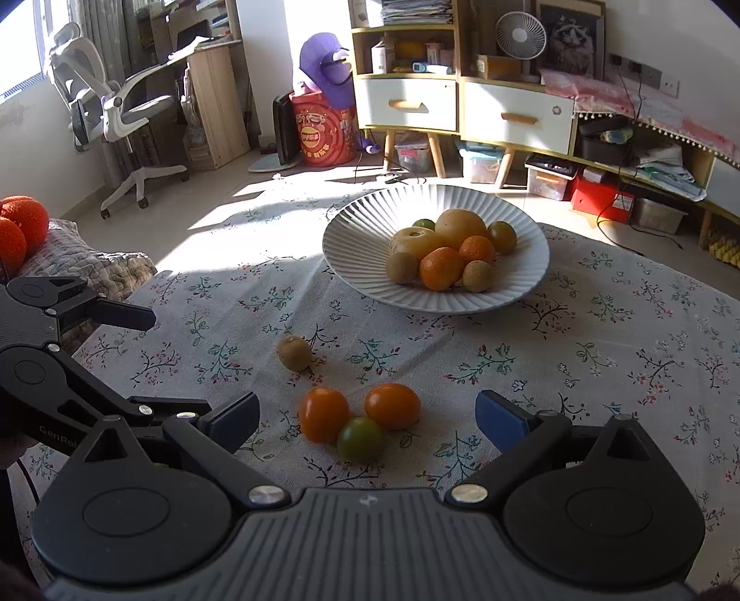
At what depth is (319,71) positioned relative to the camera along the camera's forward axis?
106.1 cm

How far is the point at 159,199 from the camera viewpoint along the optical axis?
4.753 ft

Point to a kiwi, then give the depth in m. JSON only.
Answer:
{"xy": [294, 353], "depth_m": 0.243}

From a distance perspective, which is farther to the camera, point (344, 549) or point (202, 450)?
point (202, 450)

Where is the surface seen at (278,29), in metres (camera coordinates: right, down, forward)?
(-0.425, -1.366, 1.190)

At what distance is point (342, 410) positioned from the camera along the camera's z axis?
20.6 centimetres

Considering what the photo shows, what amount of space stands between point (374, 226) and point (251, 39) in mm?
1703

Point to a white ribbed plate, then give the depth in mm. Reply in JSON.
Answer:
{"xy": [351, 241], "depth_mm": 322}

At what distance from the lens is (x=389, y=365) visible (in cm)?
25.3

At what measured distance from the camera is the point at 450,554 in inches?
1.54

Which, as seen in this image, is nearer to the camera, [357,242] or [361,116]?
[357,242]

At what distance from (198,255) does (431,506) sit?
0.403m

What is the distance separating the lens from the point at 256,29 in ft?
3.981

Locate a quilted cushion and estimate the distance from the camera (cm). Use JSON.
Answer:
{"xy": [88, 263], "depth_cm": 34.5}

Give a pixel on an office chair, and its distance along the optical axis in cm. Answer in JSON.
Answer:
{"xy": [115, 107], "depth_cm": 100.7}

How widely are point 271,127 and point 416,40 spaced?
0.954 meters

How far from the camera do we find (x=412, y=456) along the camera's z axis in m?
0.198

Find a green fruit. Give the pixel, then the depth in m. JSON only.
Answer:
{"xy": [361, 439], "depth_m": 0.189}

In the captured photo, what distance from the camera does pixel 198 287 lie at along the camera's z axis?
331 millimetres

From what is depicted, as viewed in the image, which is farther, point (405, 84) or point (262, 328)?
point (405, 84)

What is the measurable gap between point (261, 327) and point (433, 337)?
0.475 ft

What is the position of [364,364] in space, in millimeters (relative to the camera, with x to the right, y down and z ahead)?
(-2, 37, 256)
